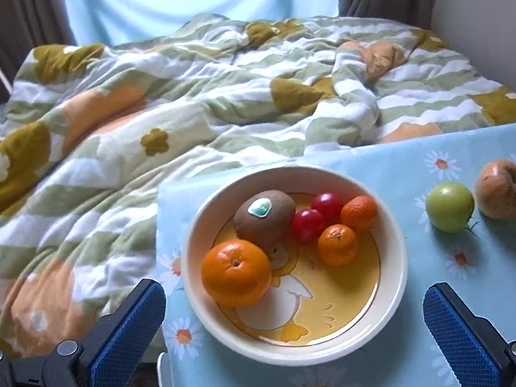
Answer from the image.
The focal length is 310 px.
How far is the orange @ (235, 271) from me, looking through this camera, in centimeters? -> 23.1 cm.
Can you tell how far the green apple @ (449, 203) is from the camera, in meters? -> 0.284 m.
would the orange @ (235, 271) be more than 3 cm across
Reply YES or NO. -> YES.
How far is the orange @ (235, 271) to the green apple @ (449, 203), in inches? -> 8.4 in.
